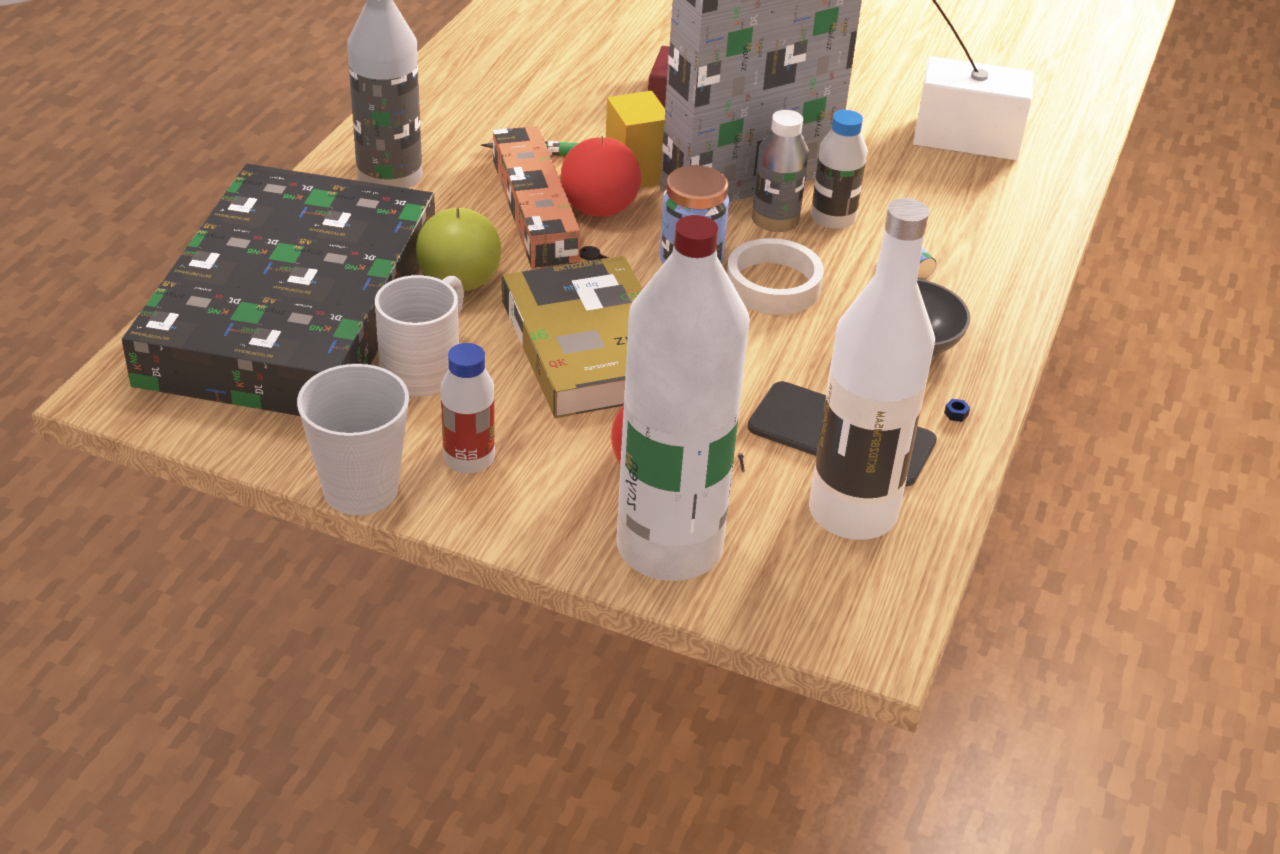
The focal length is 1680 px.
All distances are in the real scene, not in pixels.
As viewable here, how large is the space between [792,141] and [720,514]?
0.50 meters

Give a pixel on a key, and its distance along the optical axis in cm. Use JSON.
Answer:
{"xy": [591, 253], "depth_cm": 167.5}

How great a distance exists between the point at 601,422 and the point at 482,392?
0.475 feet

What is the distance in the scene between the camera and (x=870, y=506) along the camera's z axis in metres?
1.37

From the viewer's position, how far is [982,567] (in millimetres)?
2425

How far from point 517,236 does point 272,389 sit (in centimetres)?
34.6

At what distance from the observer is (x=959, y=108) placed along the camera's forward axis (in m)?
1.82

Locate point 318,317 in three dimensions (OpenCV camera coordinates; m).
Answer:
(-0.285, -0.097, 1.491)

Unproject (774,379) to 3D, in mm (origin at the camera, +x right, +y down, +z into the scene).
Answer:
(123, -44, 1545)

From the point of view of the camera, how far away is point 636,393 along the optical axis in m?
1.24

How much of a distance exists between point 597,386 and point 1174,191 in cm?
206.3

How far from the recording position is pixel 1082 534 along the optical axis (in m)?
2.49

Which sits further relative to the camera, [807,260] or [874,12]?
[874,12]

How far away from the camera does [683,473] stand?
1.27 m

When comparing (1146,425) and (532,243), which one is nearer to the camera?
(532,243)

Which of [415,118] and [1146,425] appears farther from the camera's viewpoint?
[1146,425]

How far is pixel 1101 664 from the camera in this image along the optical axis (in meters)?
2.30

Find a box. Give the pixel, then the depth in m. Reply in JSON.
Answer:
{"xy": [276, 288], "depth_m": 1.520}

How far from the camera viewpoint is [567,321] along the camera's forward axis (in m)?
1.54
